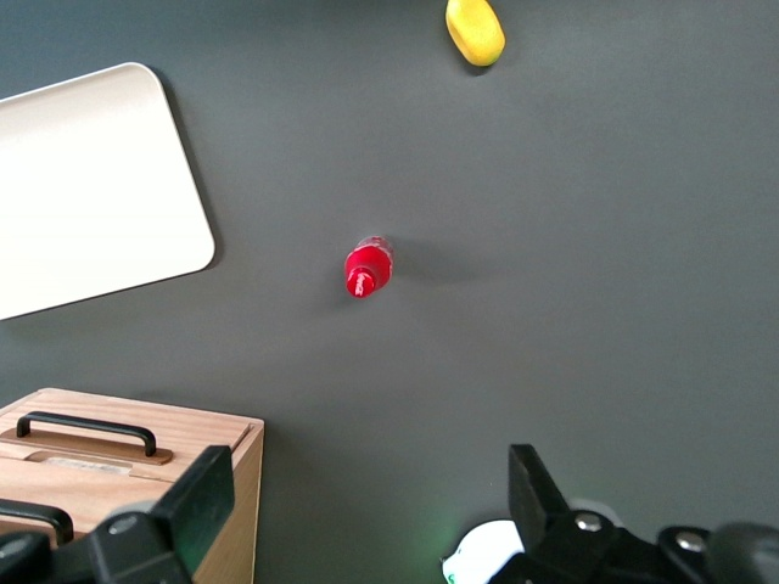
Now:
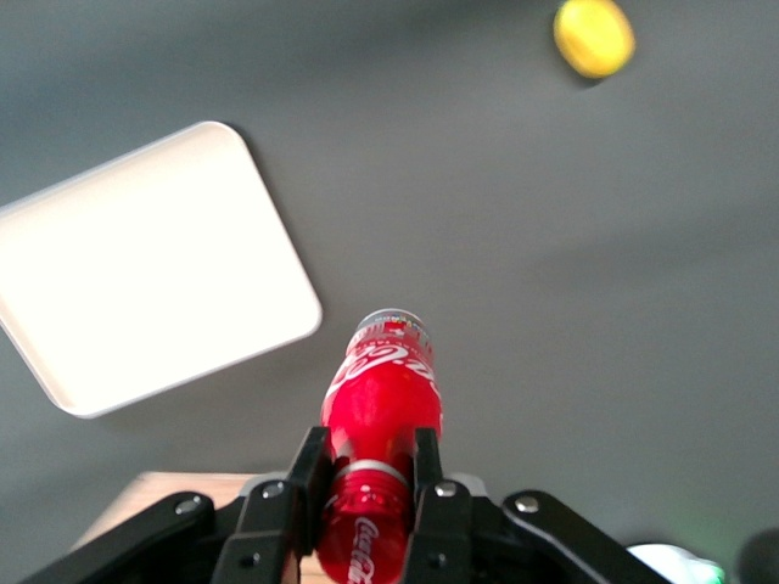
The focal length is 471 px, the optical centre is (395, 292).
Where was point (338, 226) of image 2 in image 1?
[241, 174]
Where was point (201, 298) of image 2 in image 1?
[111, 224]
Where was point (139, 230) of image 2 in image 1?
[62, 154]
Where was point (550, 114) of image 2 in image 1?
[438, 95]
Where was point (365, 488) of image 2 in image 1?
moved
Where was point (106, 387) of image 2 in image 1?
[16, 297]
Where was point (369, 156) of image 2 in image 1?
[273, 112]
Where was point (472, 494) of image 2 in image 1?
on the gripper
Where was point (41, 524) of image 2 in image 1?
out of view
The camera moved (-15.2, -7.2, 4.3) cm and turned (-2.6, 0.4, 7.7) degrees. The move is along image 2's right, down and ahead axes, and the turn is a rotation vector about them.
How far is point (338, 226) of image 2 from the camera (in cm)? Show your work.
Match in image 1: (241, 174)
Lens distortion: small
Corrected for the turn = (241, 174) rotated by (2.6, -0.4, -7.7) degrees = (219, 173)
Disparity in x = 219 - 338 = -119 px
Pixels from centre = 219 - 395 = -176 px
Depth = (focal length * move right - pixels from centre * move ahead) / disparity = (471 * (-15.2) - (-176) * 4.3) / (-119) = (-7159.2 - (-756.8)) / (-119) = -6402.4 / (-119) = 53.8 cm
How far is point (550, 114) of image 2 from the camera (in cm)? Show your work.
Match in image 1: (438, 95)
Lens distortion: small
Corrected for the turn = (438, 95) rotated by (2.6, -0.4, -7.7) degrees = (407, 66)
Disparity in x = 407 - 550 = -143 px
Pixels from centre = 407 - 395 = 12 px
Depth = (focal length * move right - pixels from centre * move ahead) / disparity = (471 * (-15.2) - 12 * 4.3) / (-143) = (-7159.2 - 51.6) / (-143) = -7210.8 / (-143) = 50.4 cm
